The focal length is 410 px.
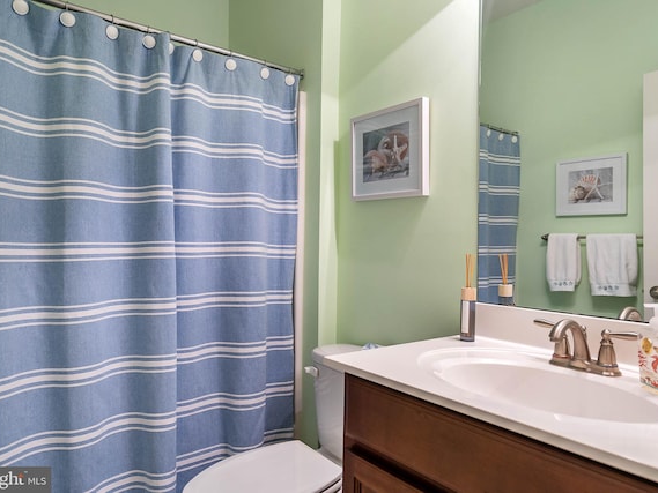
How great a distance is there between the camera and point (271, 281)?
176 cm

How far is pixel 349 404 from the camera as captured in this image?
38.8 inches

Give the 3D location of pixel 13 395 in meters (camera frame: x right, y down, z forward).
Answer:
(-0.90, 0.43, 1.22)

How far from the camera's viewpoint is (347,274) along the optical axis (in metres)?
1.76

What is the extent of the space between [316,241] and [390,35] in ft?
2.81

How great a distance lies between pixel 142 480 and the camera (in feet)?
4.70

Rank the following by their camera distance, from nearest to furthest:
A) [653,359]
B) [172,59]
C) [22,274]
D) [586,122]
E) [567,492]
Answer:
1. [567,492]
2. [653,359]
3. [586,122]
4. [22,274]
5. [172,59]

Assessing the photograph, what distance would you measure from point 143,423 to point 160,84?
1156 millimetres

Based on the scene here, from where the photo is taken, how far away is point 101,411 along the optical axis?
4.43ft

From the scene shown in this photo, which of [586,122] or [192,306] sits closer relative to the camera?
[586,122]

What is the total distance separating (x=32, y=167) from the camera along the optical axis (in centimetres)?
126

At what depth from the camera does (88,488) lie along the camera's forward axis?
1329 mm

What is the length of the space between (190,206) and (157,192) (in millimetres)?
139

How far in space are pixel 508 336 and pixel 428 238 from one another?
414 millimetres

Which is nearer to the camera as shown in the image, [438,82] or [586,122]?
[586,122]

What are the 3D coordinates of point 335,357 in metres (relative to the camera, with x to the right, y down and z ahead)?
(0.02, 0.27, 1.02)

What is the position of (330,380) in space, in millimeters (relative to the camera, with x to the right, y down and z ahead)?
(5, 479, 1483)

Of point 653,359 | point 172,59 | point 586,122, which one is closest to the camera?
point 653,359

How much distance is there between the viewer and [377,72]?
1619mm

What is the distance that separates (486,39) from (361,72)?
0.57 m

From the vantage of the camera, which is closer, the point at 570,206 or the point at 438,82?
the point at 570,206

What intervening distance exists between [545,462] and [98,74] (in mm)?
1565

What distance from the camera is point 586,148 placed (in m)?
1.03
